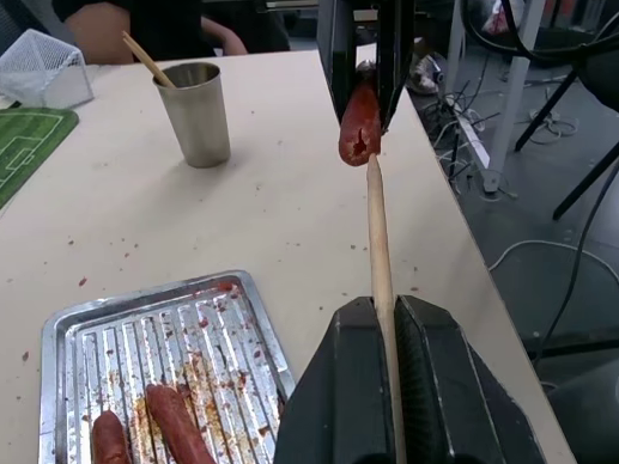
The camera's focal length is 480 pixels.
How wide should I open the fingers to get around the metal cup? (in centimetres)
5.4 cm
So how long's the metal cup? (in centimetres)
10.0 cm
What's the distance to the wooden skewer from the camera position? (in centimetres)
10.7 cm
